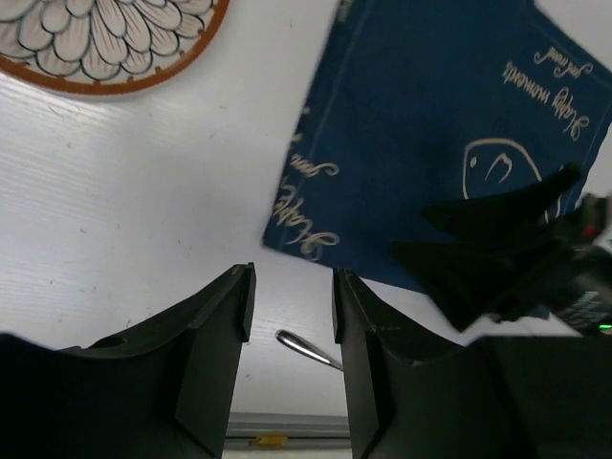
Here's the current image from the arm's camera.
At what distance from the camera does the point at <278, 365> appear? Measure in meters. 0.419
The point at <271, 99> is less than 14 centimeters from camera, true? no
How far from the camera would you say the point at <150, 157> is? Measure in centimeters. 31.2
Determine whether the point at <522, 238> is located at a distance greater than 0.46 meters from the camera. no
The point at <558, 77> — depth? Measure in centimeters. 48.4
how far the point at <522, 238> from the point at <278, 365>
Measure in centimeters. 29.1
